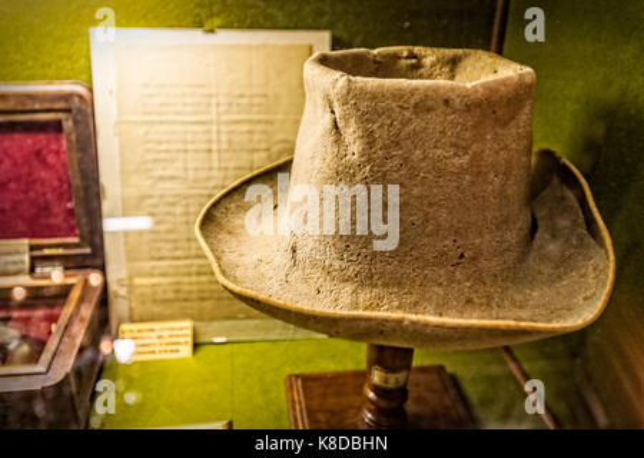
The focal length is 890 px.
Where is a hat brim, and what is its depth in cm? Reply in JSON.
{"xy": [404, 322], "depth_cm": 61.0}
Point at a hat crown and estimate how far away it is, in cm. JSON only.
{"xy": [420, 156], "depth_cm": 64.1}
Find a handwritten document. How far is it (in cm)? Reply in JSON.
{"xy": [186, 163], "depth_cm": 89.5}
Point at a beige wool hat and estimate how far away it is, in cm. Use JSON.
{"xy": [440, 199], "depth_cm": 64.8}
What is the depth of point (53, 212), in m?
0.858
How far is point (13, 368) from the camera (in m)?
0.751
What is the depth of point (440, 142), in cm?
63.8
